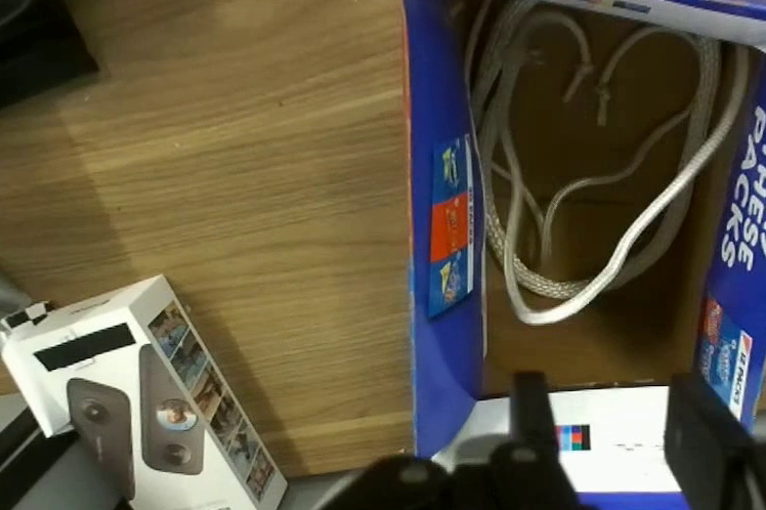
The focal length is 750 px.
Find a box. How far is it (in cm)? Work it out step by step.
Position in the image: (117, 375)
Edge pixels: (91, 449), (221, 372)
Apparent size = sqrt((221 - 91)^2 + (449 - 372)^2) = 151 px
Physical size ≈ 12.4 cm
Depth = focal length * physical size / apparent size = 750 * 12.4 / 151 = 61.6 cm
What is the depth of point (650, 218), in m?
0.510
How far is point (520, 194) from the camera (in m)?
0.545
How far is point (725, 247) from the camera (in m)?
0.372
